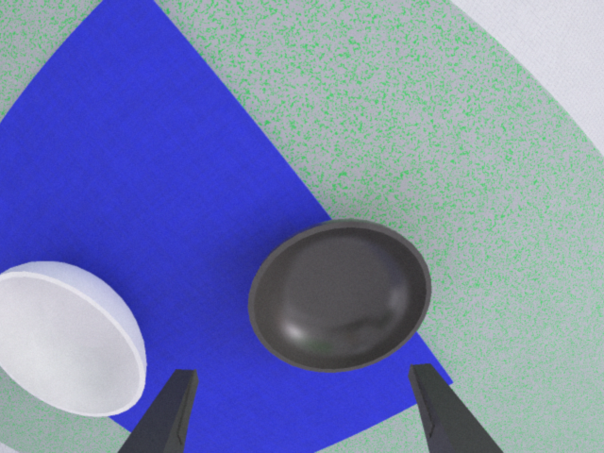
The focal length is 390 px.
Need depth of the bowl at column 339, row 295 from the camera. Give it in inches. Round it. 9 in
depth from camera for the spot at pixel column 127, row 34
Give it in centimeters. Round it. 16 cm
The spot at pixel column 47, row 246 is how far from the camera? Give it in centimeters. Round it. 20 cm
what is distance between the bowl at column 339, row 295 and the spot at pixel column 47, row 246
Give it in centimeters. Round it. 18 cm
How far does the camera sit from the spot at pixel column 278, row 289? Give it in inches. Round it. 8 in
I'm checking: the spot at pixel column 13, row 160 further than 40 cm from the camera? No
